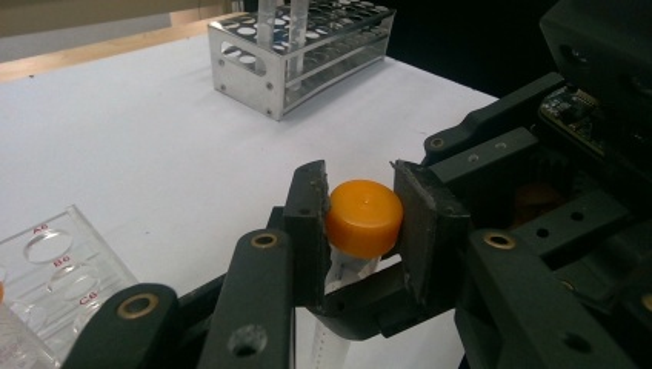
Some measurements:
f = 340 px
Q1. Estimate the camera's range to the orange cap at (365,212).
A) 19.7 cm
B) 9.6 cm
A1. B) 9.6 cm

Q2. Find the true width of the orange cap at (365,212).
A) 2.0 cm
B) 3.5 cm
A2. A) 2.0 cm

